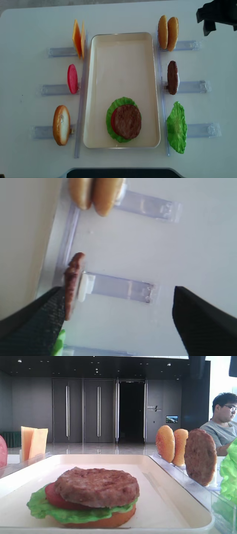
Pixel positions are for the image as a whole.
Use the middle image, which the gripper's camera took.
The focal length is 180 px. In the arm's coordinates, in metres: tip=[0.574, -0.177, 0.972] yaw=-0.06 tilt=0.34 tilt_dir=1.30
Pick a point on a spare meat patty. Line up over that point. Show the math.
Spare meat patty: pixel (72, 284)
Going straight down, the gripper lands at: (110, 271)
Offset right in the image ≈ -0.047 m
Offset up in the image ≈ -0.006 m
Image right, in the arm's axes = (cos(yaw), sin(yaw)) = (cos(-0.06), sin(-0.06)) = (0.998, -0.060)
Image up, in the arm's axes = (-sin(yaw), cos(yaw)) = (0.060, 0.998)
Move = offset right × image right + offset up × image up = -0.047 × (0.998, -0.060) + (-0.006) × (0.060, 0.998) = (-0.047, -0.003) m
Target = tip + move = (0.574, -0.177) + (-0.047, -0.003) = (0.527, -0.180) m
Distance to move = √((-0.047)² + (-0.003)²) = 0.047 m
Lined up before moving (within 0.02 m)? 0.047 ≥ 0.02, so no
